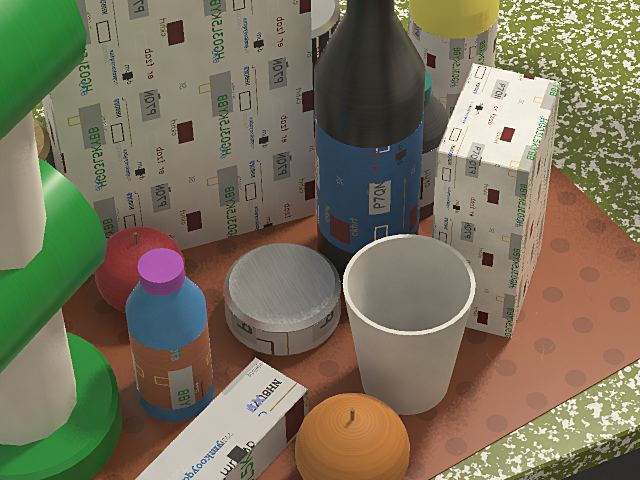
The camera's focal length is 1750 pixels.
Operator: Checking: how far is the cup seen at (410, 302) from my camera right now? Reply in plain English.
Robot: The distance from the camera to the cup seen at (410, 302) comes out to 123.3 cm.
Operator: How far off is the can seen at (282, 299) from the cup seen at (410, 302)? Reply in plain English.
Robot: In the real scene, the cup seen at (410, 302) and the can seen at (282, 299) are separated by 9.2 cm, point to point.
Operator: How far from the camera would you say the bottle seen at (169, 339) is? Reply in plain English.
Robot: Seen from the camera, the bottle seen at (169, 339) lies at a depth of 115.5 cm.
